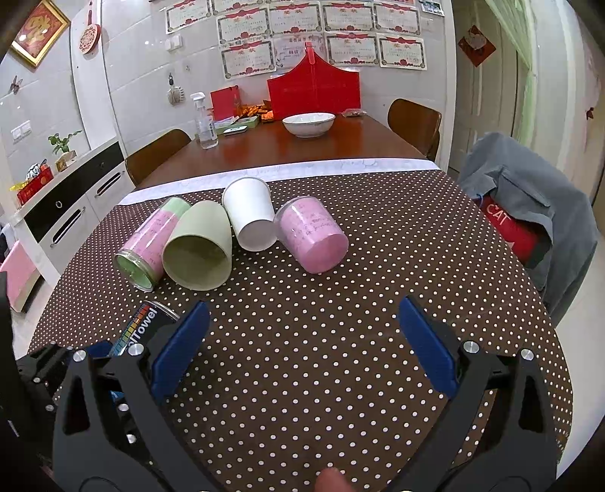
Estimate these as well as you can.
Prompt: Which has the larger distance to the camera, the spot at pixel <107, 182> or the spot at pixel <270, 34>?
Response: the spot at pixel <107, 182>

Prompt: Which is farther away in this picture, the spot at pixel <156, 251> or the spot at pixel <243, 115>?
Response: the spot at pixel <243, 115>

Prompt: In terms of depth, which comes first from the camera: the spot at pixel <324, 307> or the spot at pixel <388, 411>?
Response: the spot at pixel <388, 411>

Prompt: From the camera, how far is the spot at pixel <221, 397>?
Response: about 155 mm

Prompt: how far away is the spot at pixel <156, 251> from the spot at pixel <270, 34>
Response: about 1190 mm

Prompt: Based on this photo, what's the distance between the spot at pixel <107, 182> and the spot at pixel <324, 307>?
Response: about 1533 mm

